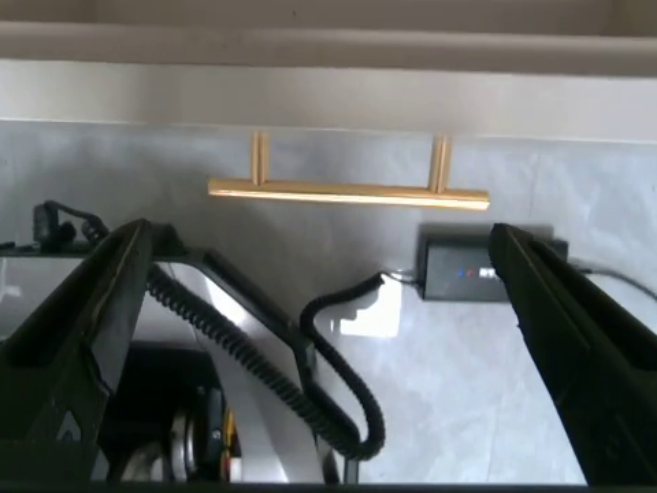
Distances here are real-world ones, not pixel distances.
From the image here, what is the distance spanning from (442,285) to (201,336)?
41.1 centimetres

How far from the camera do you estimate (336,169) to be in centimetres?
74.2

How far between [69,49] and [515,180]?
0.702 metres

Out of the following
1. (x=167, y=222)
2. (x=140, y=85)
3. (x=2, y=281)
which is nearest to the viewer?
(x=140, y=85)

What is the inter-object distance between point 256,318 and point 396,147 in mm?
396

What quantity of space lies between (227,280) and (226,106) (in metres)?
0.362

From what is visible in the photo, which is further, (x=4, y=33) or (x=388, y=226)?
(x=388, y=226)

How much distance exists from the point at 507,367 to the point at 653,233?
12.64 inches

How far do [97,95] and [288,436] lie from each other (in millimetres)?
491

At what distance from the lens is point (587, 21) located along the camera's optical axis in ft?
0.966

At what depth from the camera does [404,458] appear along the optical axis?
882 millimetres

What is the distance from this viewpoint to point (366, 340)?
79.1 centimetres

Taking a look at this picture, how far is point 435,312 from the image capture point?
2.546 ft

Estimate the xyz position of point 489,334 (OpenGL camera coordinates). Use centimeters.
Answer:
(27.5, -15.2, -79.1)

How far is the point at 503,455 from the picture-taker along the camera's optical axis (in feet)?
2.890

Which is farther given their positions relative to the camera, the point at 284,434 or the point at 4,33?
the point at 284,434

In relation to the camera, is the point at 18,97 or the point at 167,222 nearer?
the point at 18,97

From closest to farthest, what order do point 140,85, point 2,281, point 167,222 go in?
point 140,85, point 2,281, point 167,222

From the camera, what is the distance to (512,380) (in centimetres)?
82.3

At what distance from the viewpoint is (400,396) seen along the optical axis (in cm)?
83.2

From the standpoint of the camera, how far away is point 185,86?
13.3cm

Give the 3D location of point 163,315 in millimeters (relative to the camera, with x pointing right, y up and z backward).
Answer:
(-183, -77, -479)

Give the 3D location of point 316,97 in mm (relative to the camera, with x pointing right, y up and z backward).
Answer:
(-4, 46, -138)
